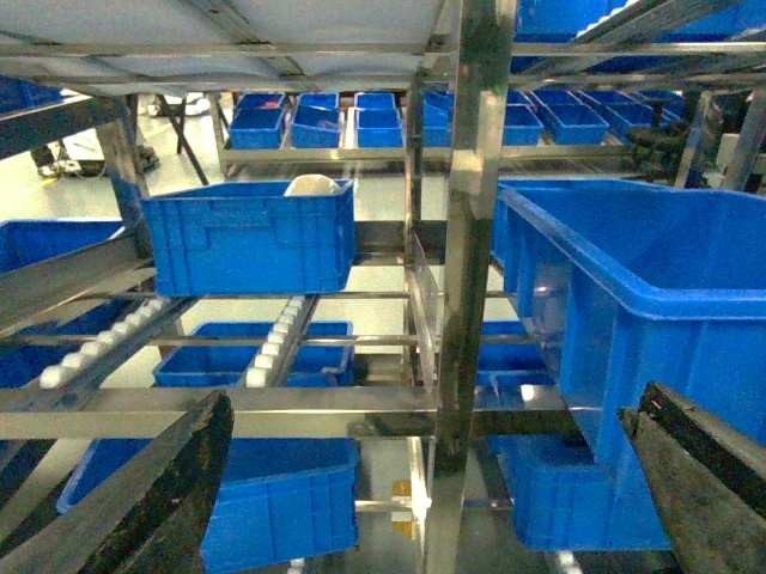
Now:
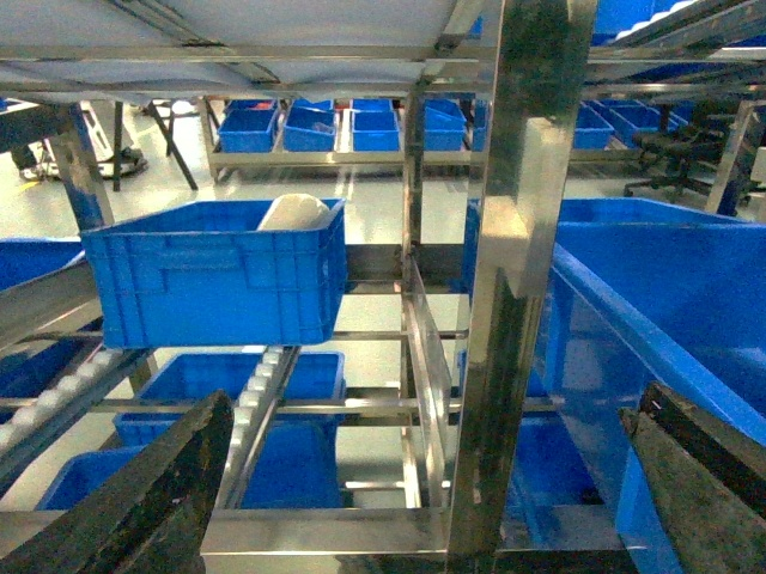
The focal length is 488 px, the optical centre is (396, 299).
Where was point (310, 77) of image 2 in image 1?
[328, 69]
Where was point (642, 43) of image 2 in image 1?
[593, 40]
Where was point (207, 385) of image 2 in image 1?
[229, 351]
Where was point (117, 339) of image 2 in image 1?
[168, 288]
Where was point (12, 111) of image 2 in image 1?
[68, 103]
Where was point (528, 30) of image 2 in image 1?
[477, 29]
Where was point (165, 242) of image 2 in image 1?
[209, 205]
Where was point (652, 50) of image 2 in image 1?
[598, 45]
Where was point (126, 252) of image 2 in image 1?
[176, 214]
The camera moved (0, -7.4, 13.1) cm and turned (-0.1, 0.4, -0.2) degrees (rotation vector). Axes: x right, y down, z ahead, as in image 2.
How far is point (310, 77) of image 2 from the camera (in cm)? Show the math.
Same point in image 1: (328, 69)
Lens distortion: small
Corrected for the turn = (328, 69) rotated by (0.1, -0.4, 0.2) degrees = (325, 67)
Parallax in x = 325 - 310 = 15 px
Pixels from centre = 325 - 396 = -71 px
Depth = (focal length × move right - pixels from centre × move ahead) / parallax = (488 × 0 - (-71) × 13.1) / 15 = (0 - (-930.1)) / 15 = 930.1 / 15 = 62.0 cm
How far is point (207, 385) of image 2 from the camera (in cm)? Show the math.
Same point in image 1: (229, 351)
Lens distortion: small
Corrected for the turn = (229, 351) rotated by (0.1, -0.4, 0.2) degrees = (225, 350)
Parallax in y = 350 - 385 = -35 px
Pixels from centre = 350 - 299 = 51 px
Depth = (focal length × move down - pixels from centre × move ahead) / parallax = (488 × (-7.4) - 51 × 13.1) / (-35) = (-3611.2 - 668.1) / (-35) = -4279.3 / (-35) = 122.3 cm
